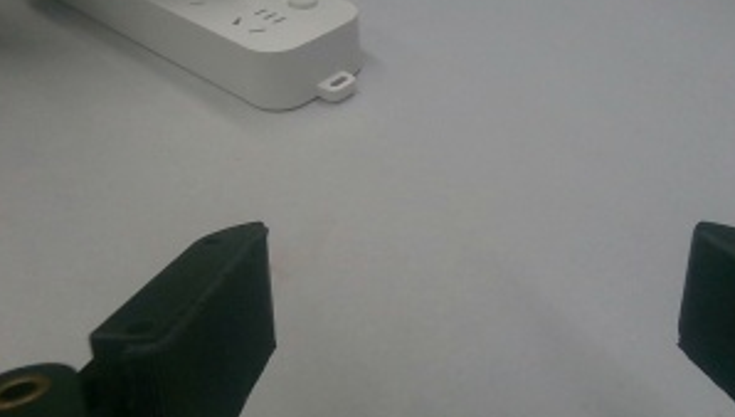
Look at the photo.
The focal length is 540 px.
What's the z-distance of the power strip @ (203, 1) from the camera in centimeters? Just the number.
27.1
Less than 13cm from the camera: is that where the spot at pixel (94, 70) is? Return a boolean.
False
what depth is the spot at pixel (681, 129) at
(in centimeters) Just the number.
25.7
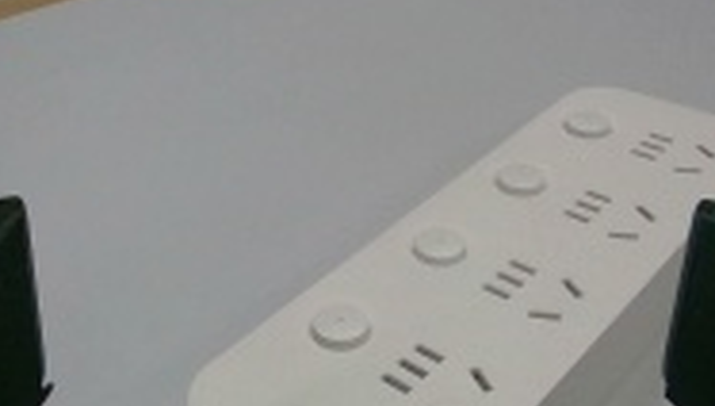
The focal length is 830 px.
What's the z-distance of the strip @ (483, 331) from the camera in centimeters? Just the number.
20.3
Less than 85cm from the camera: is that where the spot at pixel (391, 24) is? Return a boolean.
True
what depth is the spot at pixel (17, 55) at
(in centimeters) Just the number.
43.4
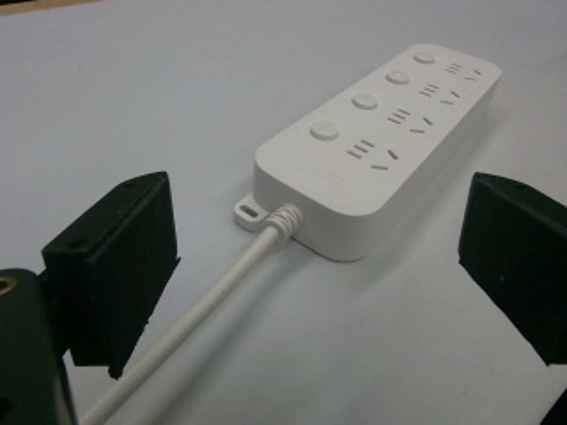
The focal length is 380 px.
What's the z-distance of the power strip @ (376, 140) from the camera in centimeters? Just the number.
19.6
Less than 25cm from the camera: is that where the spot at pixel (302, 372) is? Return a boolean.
True
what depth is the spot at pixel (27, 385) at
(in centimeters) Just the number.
4.9
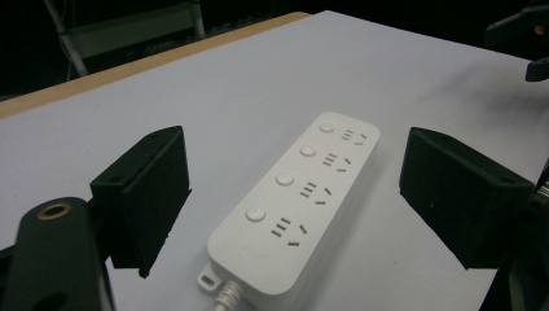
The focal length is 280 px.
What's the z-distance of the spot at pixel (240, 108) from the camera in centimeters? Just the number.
37.7
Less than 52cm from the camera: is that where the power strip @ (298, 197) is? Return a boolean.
True
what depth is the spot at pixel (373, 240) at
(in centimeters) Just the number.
22.5
